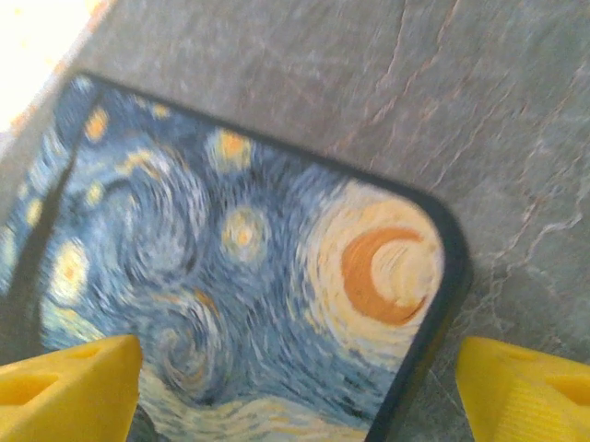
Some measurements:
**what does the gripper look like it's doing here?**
It seems to be lining up, with its jaws apart, to grasp the item with the swirly night-sky picture.

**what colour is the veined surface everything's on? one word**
Grey

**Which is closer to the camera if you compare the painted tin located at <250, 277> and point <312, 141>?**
The painted tin located at <250, 277>.

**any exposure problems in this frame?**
Yes, the top-left corner is blown out to near white.

